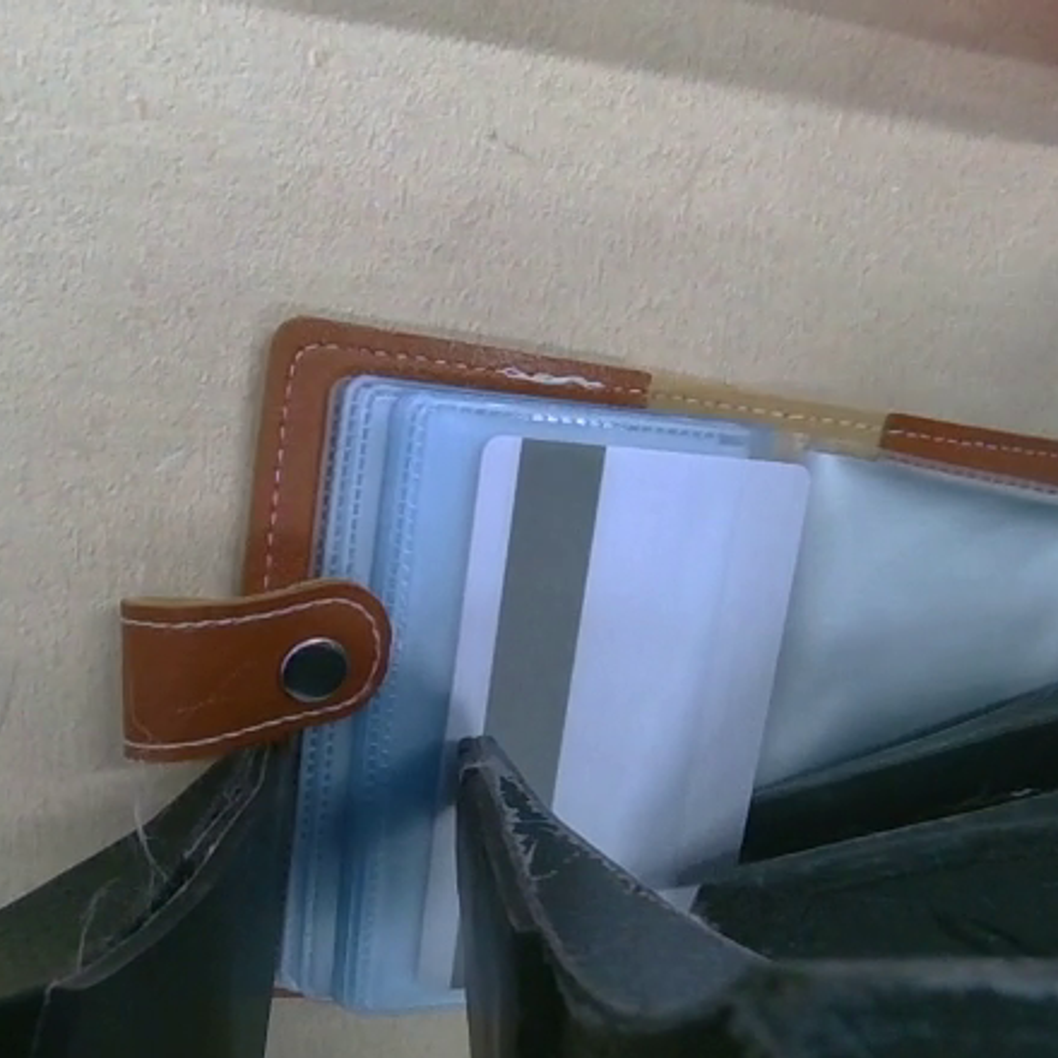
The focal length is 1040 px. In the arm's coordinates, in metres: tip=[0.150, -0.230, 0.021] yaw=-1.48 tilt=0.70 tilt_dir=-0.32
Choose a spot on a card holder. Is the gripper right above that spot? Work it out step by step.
Card holder: at (318, 395)
Where the gripper would land: (367, 758)
Error right in the image ≈ -0.005 m
Error up in the image ≈ 0.052 m
Image right, in the arm's axes = (cos(yaw), sin(yaw)) = (cos(-1.48), sin(-1.48)) = (0.091, -0.996)
Image up, in the arm's axes = (-sin(yaw), cos(yaw)) = (0.996, 0.091)
Move = error right · image right + error up · image up = -0.005 · (0.091, -0.996) + 0.052 · (0.996, 0.091) = (0.051, 0.010) m
Target = tip + move = (0.150, -0.230) + (0.051, 0.010) = (0.201, -0.220) m
Distance to move = √(0.051² + 0.010²) = 0.052 m
Lined up (within 0.02 m)? 0.052 ≥ 0.02, so no
